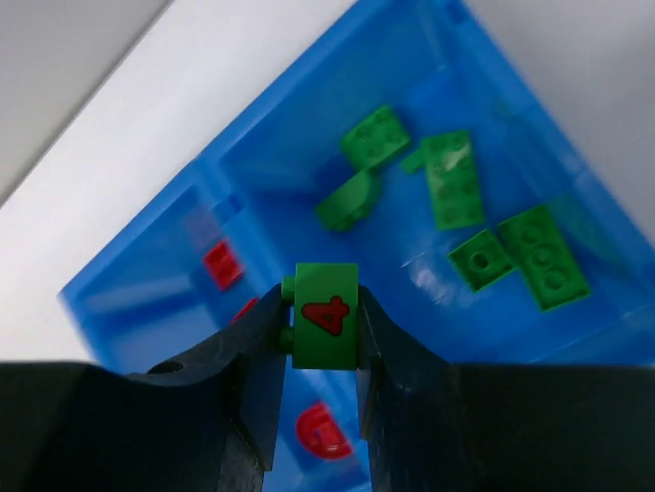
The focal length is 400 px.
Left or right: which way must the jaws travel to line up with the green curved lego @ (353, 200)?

right

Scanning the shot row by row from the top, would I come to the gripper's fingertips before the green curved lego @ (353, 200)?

no

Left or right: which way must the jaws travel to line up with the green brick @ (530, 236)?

right

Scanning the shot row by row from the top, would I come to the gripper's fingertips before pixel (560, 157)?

no

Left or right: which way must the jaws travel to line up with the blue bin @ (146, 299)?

left

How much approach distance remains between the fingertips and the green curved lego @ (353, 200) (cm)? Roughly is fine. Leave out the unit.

12

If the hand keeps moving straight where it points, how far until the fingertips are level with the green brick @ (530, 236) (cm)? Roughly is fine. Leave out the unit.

9

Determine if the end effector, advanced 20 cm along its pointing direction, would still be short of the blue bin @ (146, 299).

no

